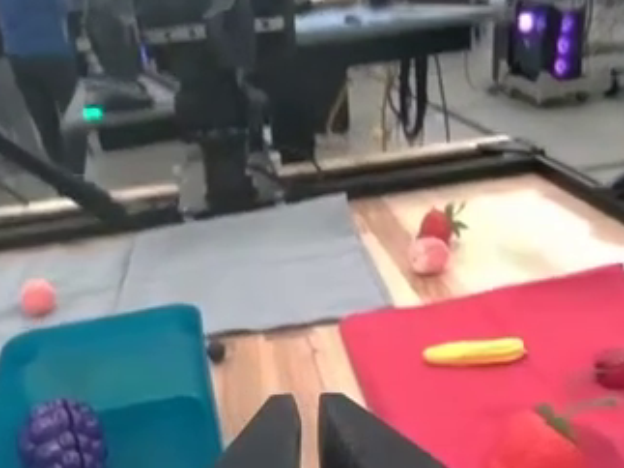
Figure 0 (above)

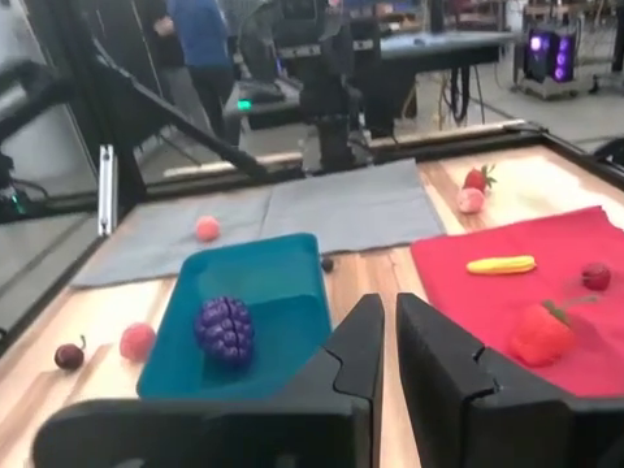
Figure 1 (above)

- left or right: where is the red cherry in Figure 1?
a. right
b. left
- a. right
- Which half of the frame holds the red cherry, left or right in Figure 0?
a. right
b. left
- a. right
